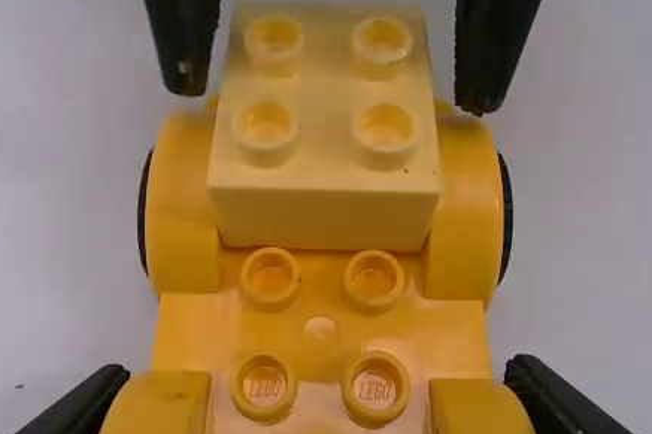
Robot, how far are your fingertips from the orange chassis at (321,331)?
~1.3 cm
